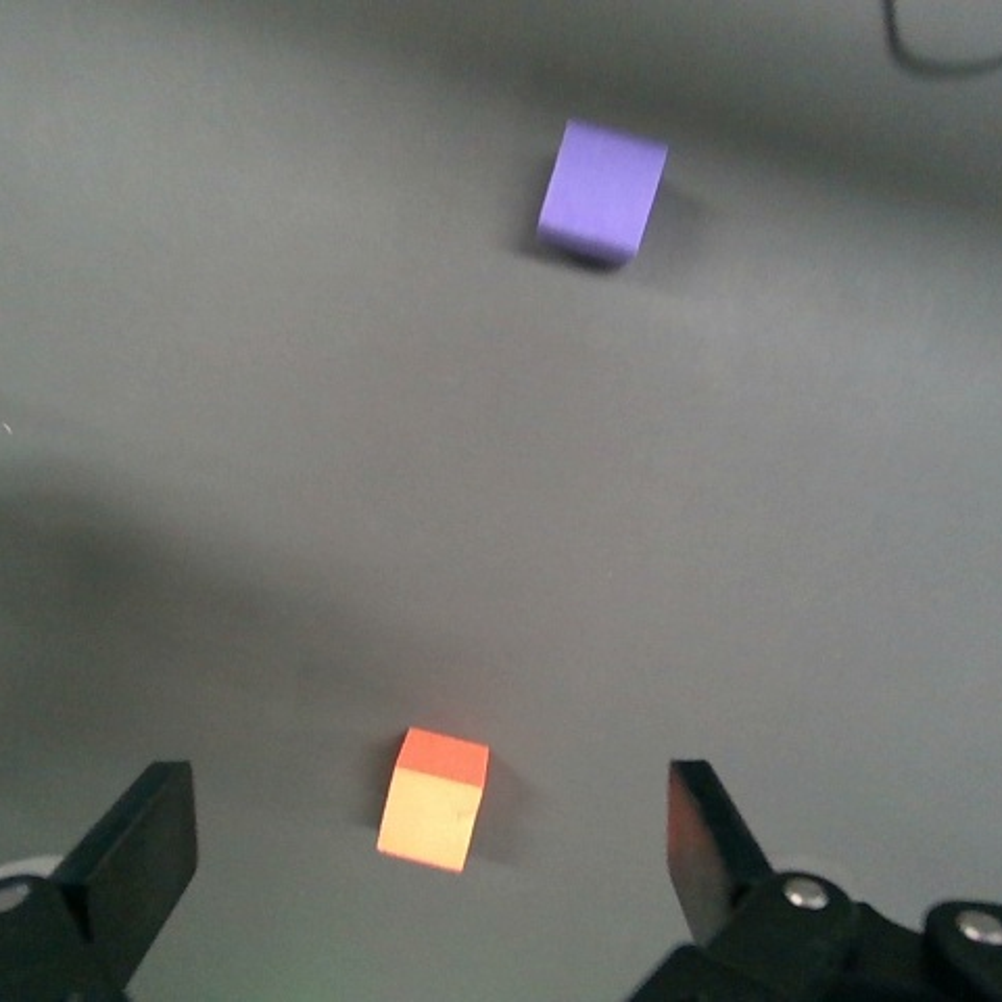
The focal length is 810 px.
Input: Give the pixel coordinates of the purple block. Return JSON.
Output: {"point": [604, 188]}
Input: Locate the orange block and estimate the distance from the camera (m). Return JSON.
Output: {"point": [437, 798], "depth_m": 0.532}
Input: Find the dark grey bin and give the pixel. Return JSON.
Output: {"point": null}
